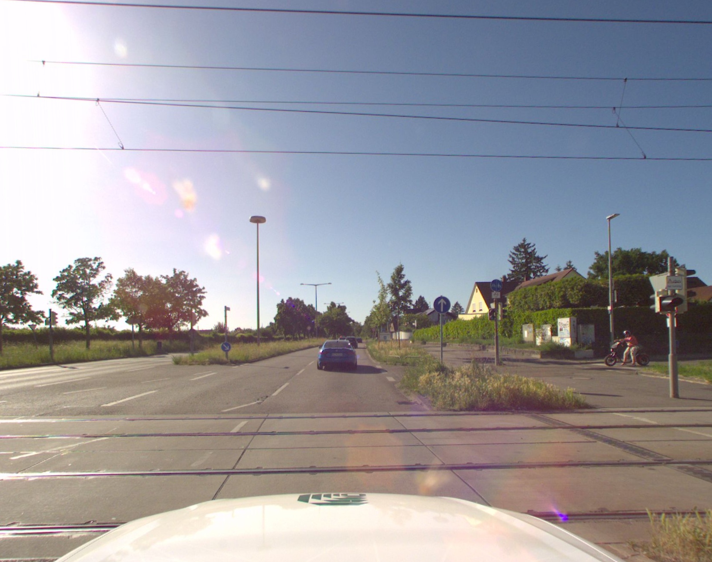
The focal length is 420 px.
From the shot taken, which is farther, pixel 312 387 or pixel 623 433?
pixel 312 387

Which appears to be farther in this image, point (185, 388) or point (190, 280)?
point (190, 280)

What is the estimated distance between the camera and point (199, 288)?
2531 inches

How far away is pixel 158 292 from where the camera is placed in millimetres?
55575

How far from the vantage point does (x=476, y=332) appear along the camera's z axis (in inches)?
1460

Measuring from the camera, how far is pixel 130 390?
40.5 ft

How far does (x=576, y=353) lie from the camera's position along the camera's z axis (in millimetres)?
22040

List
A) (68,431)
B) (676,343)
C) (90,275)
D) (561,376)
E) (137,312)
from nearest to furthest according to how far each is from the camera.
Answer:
(68,431)
(561,376)
(676,343)
(90,275)
(137,312)

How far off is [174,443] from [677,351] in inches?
1007

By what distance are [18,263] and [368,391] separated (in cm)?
4291

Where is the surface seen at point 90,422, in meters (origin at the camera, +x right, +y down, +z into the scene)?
(-5.20, 2.71, 7.52)

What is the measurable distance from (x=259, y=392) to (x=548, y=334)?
19.8m

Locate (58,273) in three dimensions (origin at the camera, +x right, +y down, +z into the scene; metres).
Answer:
(-33.52, -0.87, 45.00)

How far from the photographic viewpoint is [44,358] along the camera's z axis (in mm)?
24414

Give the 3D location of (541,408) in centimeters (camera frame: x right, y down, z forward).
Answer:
(399, 276, 911)

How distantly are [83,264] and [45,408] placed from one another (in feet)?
146

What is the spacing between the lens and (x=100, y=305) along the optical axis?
45580mm

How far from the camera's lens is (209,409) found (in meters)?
8.88

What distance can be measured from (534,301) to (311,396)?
2347 centimetres

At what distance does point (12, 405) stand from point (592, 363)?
74.6 feet

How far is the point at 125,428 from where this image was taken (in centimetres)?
689

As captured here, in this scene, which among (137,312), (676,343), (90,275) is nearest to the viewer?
(676,343)

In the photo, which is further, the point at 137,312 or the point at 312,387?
the point at 137,312
